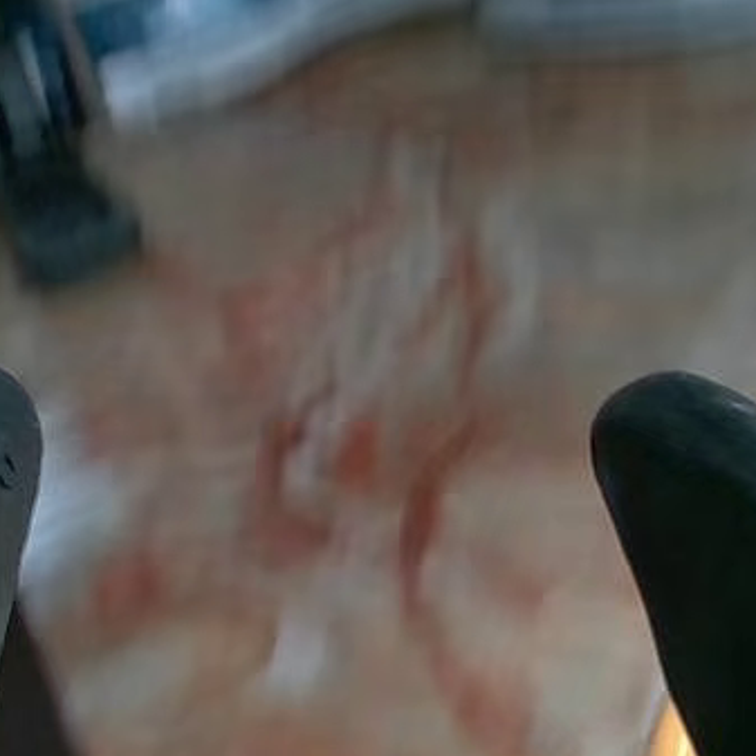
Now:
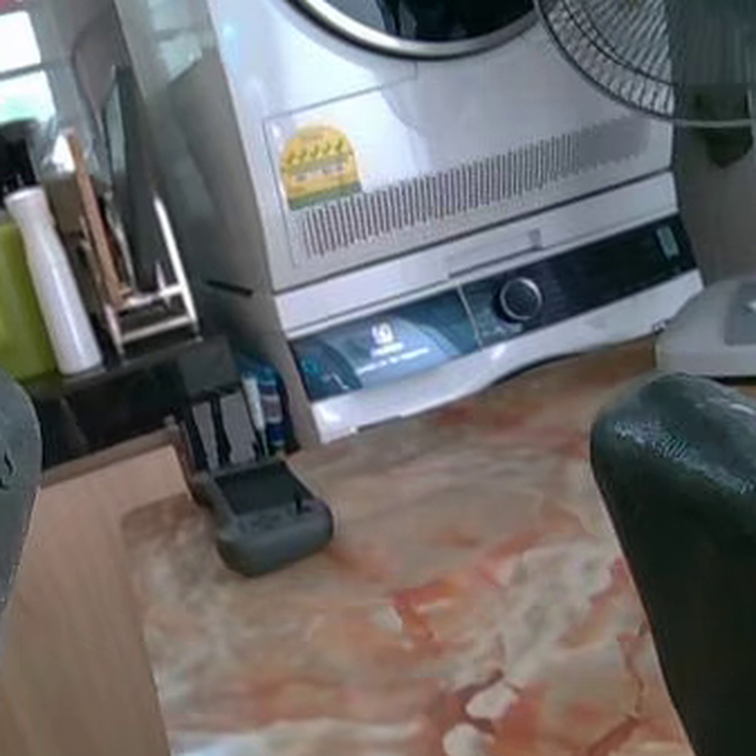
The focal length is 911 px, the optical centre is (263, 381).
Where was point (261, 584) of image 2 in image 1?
[67, 296]
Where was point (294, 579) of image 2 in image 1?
[105, 286]
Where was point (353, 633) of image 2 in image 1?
[176, 348]
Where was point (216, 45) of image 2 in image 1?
out of view
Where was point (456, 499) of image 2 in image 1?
[272, 182]
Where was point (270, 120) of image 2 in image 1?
out of view
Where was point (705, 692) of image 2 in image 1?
on the gripper
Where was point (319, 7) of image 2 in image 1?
out of view
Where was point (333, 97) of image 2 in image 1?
out of view
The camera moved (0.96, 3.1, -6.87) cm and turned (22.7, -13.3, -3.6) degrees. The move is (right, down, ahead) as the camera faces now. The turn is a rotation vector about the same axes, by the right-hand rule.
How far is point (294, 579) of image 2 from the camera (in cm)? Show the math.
Match in image 1: (105, 286)
Lens distortion: small
Without the rotation = (105, 286) rotated by (-22.7, 13.3, 3.6) degrees = (314, 652)
Parallax in y = 652 - 579 = 73 px
Pixels from centre = 652 - 381 = 271 px
Depth = (focal length * move down - pixels from centre * move ahead) / parallax = (911 * 3.1 - 271 * (-6.87)) / 73 = (2824.1 - (-1861.77)) / 73 = 4685.87 / 73 = 64.2 cm
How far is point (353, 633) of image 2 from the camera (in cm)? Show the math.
Match in image 1: (176, 348)
Lens distortion: small
Without the rotation = (176, 348) rotated by (-22.7, 13.3, 3.6) degrees = (383, 727)
Parallax in y = 727 - 633 = 94 px
Pixels from centre = 727 - 381 = 346 px
Depth = (focal length * move down - pixels from centre * move ahead) / parallax = (911 * 3.1 - 346 * (-6.87)) / 94 = (2824.1 - (-2377.02)) / 94 = 5201.12 / 94 = 55.3 cm
